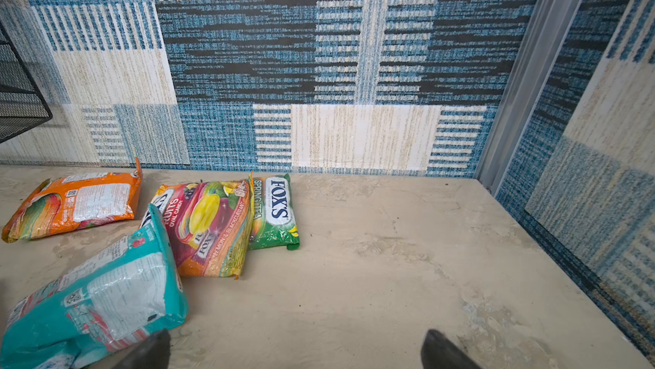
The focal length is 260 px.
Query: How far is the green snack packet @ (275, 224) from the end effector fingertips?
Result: Distance is 0.218m.
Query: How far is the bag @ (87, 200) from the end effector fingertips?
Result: Distance is 0.382m.
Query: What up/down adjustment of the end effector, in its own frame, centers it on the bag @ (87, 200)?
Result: It's 0.068m down in the gripper's frame.
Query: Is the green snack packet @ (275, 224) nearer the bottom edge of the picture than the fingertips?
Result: No.
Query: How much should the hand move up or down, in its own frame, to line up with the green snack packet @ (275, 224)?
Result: Move the gripper 0.075m down.
